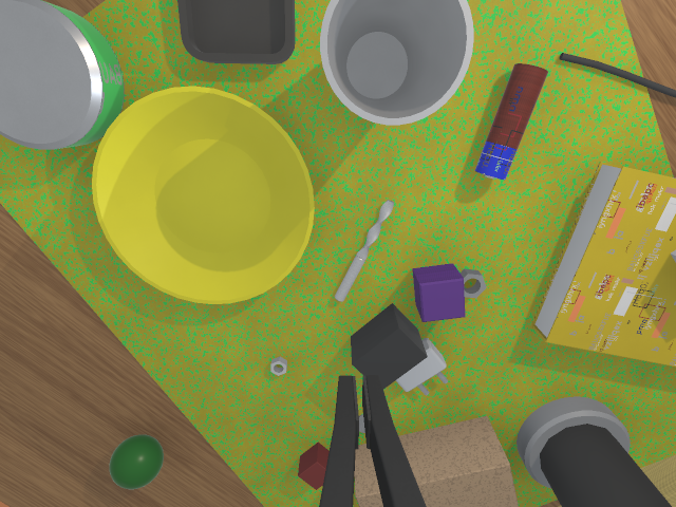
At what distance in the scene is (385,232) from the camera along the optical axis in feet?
1.005

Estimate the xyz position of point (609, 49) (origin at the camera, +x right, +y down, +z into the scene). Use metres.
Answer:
(0.176, -0.132, 0.264)

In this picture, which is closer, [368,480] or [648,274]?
[648,274]

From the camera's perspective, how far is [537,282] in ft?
1.049

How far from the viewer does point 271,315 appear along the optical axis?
1.084 ft

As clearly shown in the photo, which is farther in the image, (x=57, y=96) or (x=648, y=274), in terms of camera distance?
(x=648, y=274)

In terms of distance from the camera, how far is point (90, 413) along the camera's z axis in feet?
1.204

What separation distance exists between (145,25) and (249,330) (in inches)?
8.93

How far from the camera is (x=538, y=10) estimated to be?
0.257 metres

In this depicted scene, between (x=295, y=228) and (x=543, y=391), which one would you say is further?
(x=543, y=391)

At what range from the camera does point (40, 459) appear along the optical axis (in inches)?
15.18

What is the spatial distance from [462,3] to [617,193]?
0.590 ft

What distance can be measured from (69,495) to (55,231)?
27.6 cm

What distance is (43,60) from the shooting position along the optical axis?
23.6 centimetres

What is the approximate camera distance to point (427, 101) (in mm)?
192

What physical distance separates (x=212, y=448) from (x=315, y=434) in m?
0.098

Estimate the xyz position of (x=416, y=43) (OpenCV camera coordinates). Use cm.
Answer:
(4.6, -12.1, 23.6)
